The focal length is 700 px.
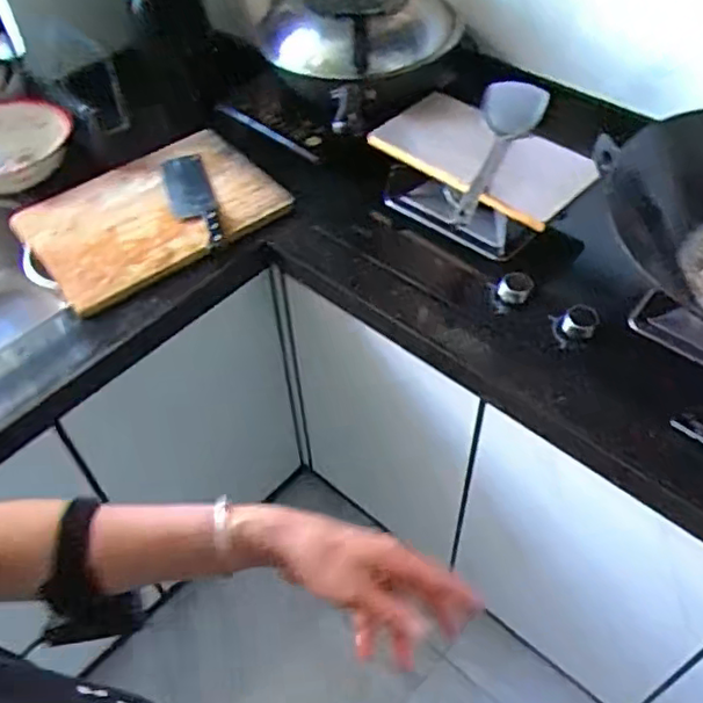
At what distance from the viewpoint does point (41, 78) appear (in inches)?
48.36

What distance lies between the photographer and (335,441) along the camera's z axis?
3.473 feet

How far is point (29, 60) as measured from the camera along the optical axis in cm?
122.0

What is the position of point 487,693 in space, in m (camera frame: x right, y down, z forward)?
(0.258, 0.647, 1.334)

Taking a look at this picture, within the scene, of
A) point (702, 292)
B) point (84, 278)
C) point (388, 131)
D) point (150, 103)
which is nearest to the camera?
point (702, 292)

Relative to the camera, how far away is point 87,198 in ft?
3.803

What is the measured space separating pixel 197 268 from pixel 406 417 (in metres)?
0.387

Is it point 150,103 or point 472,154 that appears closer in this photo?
point 472,154

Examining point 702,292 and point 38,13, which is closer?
point 702,292

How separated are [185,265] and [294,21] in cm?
43.5

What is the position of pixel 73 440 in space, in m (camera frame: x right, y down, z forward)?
(-0.402, 0.128, 1.019)

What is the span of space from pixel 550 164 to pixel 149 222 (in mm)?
628

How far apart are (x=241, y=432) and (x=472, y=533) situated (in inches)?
16.47

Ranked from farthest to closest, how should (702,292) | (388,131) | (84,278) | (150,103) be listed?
1. (150,103)
2. (388,131)
3. (84,278)
4. (702,292)

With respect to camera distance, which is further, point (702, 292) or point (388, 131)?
point (388, 131)

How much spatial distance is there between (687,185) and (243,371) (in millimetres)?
708

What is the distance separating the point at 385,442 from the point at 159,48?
819 mm

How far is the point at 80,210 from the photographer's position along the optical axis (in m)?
1.147

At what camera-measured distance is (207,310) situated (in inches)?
42.68

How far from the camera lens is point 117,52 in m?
1.271

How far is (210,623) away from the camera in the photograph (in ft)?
4.724

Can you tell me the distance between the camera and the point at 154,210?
112.9cm

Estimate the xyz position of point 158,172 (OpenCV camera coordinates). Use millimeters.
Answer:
(-320, -297, 1167)
